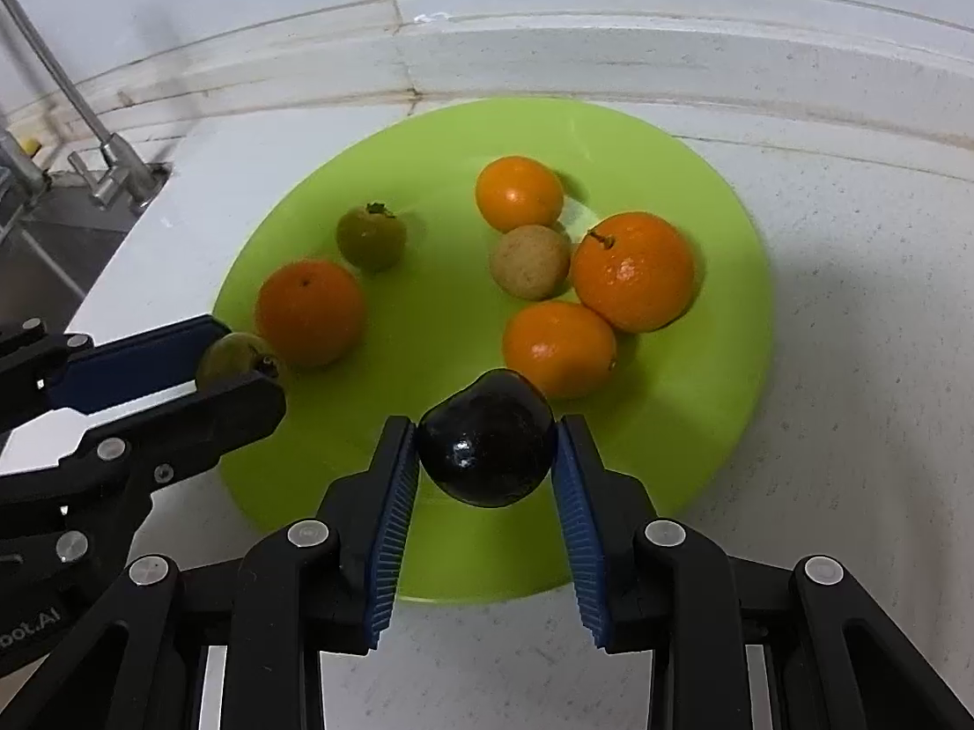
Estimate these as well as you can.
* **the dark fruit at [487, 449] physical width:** 2.9 cm.
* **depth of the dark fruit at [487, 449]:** 10.5 cm.
